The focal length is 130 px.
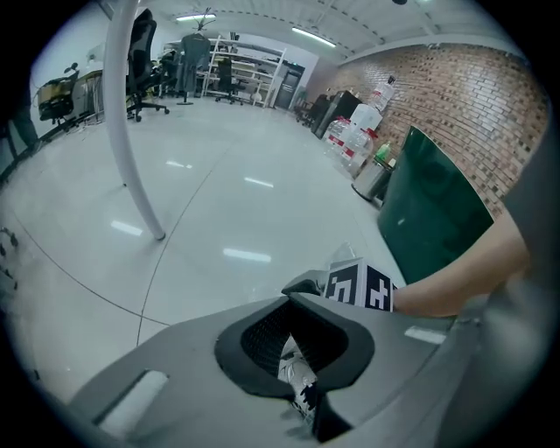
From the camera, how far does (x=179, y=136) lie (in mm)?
644

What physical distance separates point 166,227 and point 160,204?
103mm

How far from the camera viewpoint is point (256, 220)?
1.475 ft

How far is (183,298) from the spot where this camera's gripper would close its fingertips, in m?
0.281

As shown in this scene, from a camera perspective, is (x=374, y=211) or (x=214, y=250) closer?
(x=214, y=250)

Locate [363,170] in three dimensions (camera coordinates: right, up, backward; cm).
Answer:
(67.7, 47.1, -95.8)

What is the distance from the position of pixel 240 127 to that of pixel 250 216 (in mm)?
1195

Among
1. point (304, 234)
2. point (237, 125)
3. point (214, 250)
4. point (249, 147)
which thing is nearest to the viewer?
point (214, 250)

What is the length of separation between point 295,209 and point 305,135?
206.2cm

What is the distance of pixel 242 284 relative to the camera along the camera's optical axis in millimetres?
308

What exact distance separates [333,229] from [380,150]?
3.219 feet

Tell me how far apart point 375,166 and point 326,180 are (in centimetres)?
41.8

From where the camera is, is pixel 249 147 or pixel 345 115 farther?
pixel 345 115

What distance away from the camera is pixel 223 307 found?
0.847ft

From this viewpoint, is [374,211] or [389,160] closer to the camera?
[374,211]

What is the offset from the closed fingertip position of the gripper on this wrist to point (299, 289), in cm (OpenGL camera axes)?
(2.9, -8.2, -15.7)

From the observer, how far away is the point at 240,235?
39.1 cm

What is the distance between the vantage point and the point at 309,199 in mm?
659

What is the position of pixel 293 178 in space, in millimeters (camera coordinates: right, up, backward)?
(64, 282, -745)

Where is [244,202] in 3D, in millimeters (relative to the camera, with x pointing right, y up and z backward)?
(-143, 89, -482)

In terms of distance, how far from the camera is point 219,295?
0.270 m

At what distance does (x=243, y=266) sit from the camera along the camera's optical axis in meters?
0.339

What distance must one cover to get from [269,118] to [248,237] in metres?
2.576

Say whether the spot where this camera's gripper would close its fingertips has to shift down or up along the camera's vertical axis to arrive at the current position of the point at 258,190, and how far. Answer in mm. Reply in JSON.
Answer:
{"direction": "up", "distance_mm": 209}

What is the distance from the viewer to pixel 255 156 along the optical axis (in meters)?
0.757

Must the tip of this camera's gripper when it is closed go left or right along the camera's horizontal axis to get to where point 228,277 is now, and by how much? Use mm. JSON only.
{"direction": "left", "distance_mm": 142}

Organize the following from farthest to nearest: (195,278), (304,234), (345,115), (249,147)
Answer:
(345,115) → (249,147) → (304,234) → (195,278)
